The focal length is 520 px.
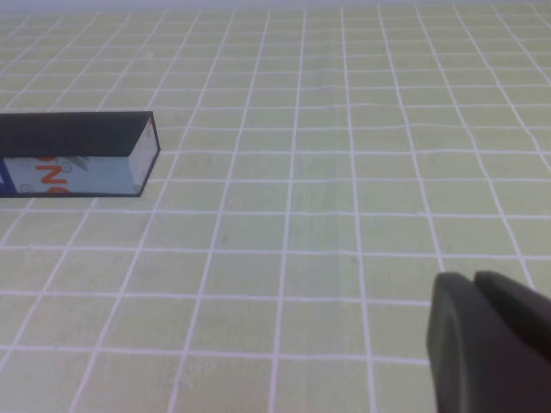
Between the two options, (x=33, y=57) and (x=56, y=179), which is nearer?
(x=56, y=179)

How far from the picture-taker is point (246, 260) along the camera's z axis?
0.336m

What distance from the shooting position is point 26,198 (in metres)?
0.401

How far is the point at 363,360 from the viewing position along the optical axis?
27.3 centimetres

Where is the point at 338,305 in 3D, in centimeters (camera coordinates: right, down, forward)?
(3.8, 5.1, 30.3)

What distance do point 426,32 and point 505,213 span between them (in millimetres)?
348

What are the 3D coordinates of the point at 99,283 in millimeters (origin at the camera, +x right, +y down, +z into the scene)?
(-109, 41, 328)

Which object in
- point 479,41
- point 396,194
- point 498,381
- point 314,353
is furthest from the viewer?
point 479,41

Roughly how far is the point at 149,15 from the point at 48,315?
1.812ft

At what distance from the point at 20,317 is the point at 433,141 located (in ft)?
1.066

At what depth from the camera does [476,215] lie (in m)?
0.359

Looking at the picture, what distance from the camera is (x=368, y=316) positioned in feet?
0.972

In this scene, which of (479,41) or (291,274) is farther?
(479,41)

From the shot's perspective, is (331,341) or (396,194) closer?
(331,341)

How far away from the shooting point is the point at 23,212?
0.387 m

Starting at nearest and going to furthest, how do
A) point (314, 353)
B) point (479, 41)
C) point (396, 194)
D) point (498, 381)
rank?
point (498, 381), point (314, 353), point (396, 194), point (479, 41)

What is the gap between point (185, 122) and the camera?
18.67 inches

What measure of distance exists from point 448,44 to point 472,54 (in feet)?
0.120

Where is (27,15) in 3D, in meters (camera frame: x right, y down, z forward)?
(-0.364, -0.299, 0.777)

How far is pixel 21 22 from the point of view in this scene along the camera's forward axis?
75.0cm

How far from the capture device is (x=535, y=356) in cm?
8.1

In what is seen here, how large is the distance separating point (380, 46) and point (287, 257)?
36.5 centimetres

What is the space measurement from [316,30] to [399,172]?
12.80 inches
